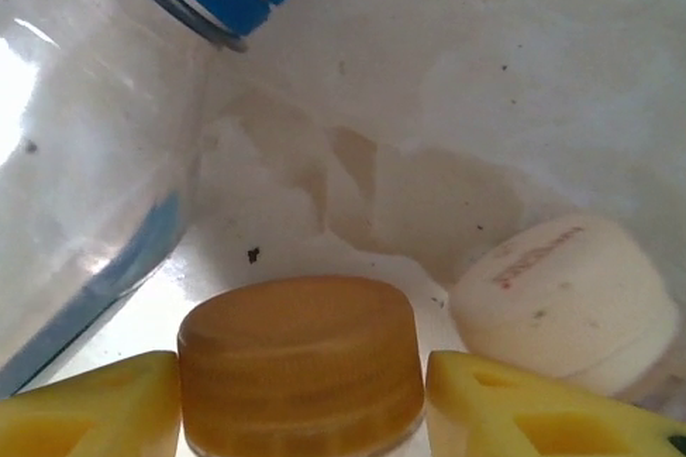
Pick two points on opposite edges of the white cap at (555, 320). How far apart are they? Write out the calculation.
Physical size ≈ 2.6 cm
Endpoints: (500, 360), (645, 256)
Size in the image = √((645 − 500)² + (360 − 256)²) = 178 px
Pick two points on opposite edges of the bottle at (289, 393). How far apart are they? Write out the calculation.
Physical size ≈ 3.9 cm
Endpoints: (181, 402), (422, 384)
Size in the image = √((422 − 181)² + (402 − 384)²) = 242 px
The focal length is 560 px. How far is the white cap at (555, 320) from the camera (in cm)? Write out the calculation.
Distance = focal length × physical size ÷ size in the image = 560 × 2.6 ÷ 178 = 8.2 cm
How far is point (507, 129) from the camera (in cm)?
10.3
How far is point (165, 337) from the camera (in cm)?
11.9
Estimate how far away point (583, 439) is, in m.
0.070
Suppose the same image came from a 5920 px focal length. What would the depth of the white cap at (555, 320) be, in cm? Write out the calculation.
Distance = focal length × physical size ÷ size in the image = 5920 × 2.6 ÷ 178 = 86.5 cm
